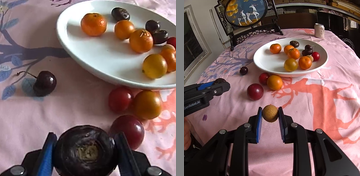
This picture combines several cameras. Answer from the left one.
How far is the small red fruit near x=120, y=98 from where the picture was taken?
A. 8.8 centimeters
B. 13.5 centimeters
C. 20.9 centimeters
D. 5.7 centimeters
C
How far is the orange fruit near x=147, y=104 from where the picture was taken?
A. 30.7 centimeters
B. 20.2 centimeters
B
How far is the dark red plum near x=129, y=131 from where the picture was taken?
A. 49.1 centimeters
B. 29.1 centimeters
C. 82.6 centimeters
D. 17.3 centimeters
D
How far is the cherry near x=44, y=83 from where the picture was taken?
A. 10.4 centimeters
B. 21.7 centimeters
B
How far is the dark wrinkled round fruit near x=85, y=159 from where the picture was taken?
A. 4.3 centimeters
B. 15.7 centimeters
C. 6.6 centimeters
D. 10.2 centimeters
D
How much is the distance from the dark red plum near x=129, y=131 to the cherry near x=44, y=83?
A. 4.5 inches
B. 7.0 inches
A
